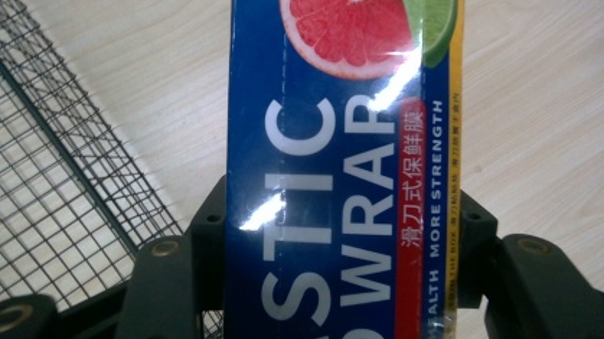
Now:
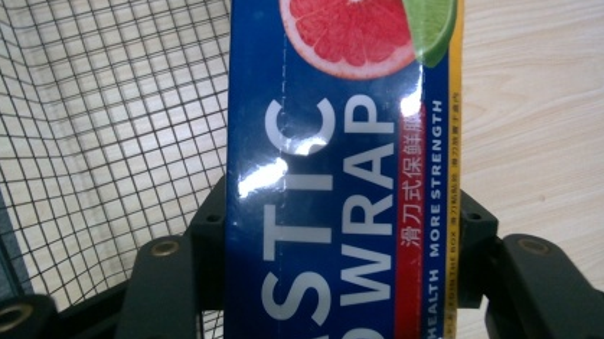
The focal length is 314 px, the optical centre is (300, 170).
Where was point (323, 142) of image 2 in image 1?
moved
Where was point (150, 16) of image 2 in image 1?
out of view
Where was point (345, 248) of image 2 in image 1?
moved
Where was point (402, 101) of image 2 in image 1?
moved
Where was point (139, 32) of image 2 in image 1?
out of view
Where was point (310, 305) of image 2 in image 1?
moved
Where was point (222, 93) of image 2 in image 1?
[98, 163]
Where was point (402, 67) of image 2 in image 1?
moved
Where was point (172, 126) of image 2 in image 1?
[56, 215]
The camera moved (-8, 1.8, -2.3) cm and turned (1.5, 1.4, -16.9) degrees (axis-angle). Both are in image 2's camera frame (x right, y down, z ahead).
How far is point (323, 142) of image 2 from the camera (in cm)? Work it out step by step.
Match in image 1: it moved, so can't triangulate
Depth by eye ~ 5.8 cm
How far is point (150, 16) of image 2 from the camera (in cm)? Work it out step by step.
Match in image 1: out of view, so can't triangulate
Depth by eye ~ 22.6 cm
